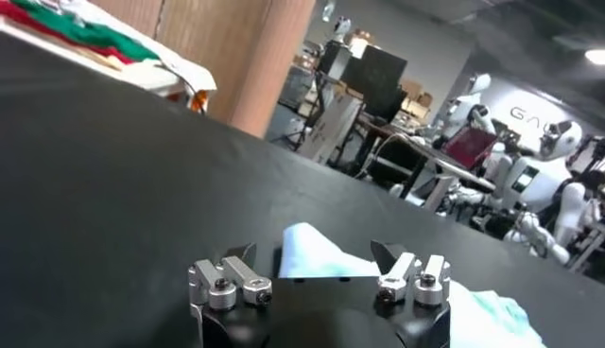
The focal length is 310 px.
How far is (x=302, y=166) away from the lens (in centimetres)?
45.7

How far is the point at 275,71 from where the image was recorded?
1.55 m

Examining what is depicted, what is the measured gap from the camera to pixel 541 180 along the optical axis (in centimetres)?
181.1

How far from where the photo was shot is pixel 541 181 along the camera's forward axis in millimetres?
1809

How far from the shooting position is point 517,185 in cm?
189.5

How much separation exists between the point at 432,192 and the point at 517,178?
56.3 cm

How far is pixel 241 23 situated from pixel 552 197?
6.610 ft

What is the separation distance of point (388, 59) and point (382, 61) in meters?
0.04

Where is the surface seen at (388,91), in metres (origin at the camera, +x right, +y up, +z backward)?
(0.611, 0.604, -2.225)

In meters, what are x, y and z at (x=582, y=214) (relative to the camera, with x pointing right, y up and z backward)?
(1.505, -0.208, -1.658)

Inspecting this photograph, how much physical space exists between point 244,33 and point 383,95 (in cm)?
107.0

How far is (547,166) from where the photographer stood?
72.09 inches

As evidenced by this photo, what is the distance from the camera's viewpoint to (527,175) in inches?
73.90

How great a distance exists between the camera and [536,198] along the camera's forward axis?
1804 mm

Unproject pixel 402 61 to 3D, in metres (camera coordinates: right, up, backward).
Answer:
(0.688, 0.793, -2.163)

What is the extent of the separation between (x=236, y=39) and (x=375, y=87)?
3.482ft

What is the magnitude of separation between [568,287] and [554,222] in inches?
60.05

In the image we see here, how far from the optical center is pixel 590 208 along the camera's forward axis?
5.480 feet
